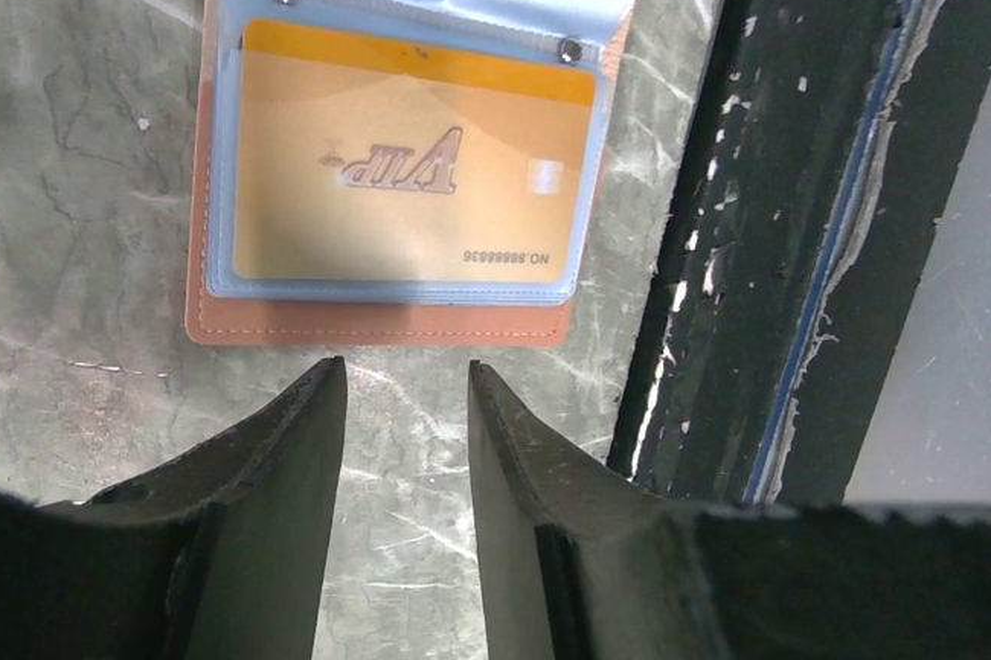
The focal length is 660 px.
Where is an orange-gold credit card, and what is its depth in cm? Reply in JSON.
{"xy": [413, 142], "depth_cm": 15.1}
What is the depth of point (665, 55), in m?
0.18
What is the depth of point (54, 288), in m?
0.14
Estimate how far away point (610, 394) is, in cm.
21.4
